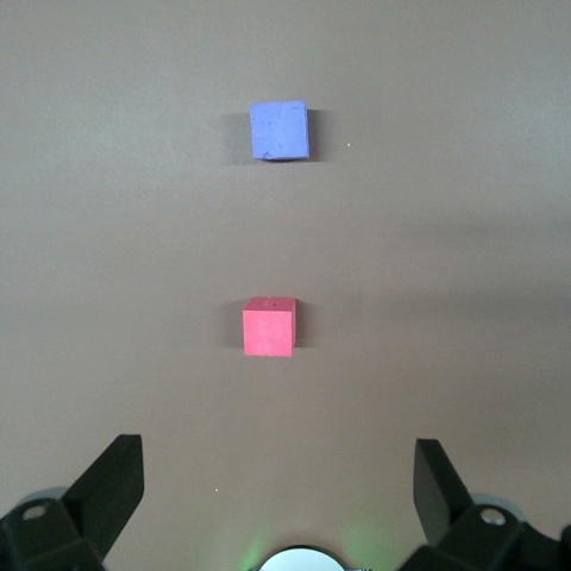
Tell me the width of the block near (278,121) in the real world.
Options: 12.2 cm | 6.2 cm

6.2 cm

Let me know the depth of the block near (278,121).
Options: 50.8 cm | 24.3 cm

50.8 cm

